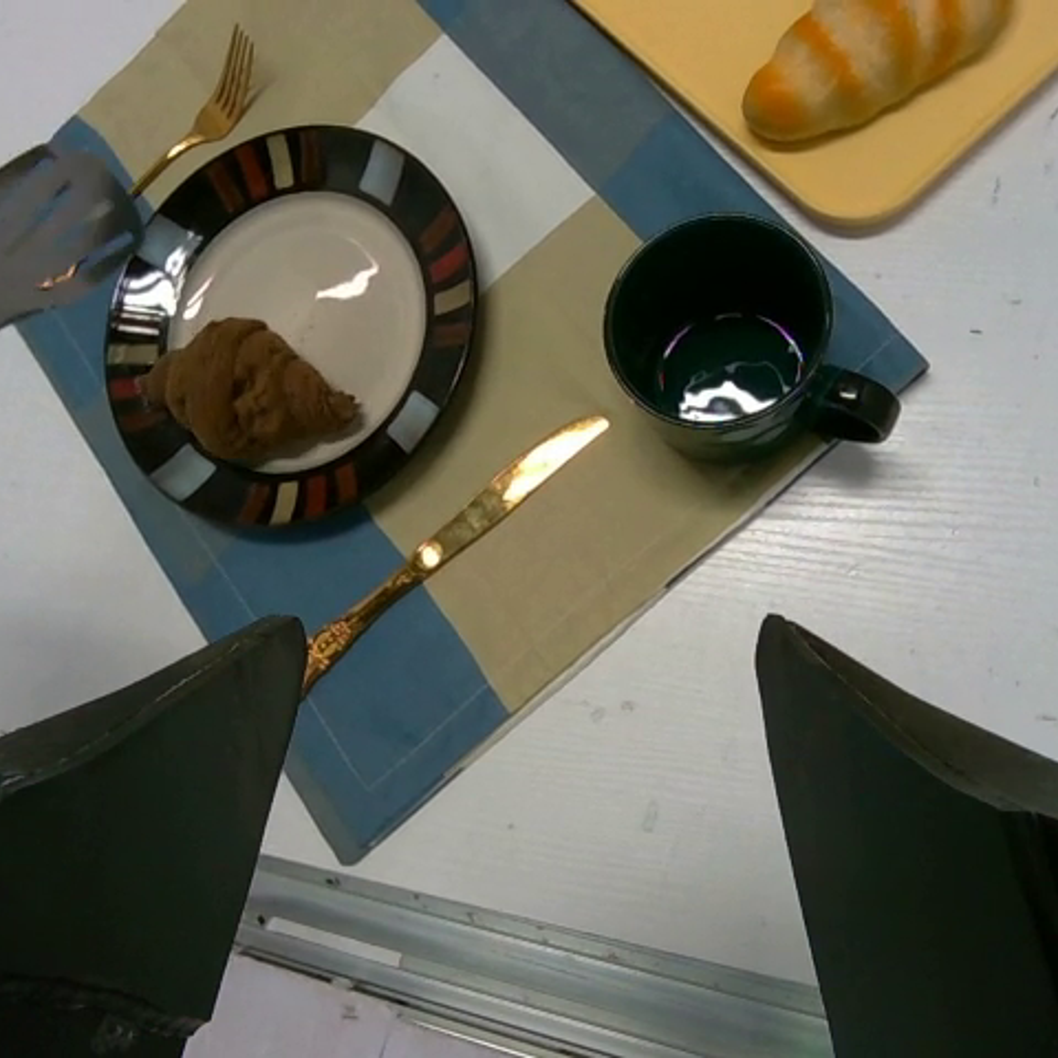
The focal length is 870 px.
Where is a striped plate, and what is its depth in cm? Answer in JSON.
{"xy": [316, 232], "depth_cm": 47.7}
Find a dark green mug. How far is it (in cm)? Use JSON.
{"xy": [719, 318], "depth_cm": 41.3}
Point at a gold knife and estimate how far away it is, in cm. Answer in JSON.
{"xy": [508, 490], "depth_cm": 43.7}
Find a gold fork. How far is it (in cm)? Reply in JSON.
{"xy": [219, 115], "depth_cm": 51.4}
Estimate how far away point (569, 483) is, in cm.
43.0
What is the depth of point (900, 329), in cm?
40.0
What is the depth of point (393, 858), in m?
0.43
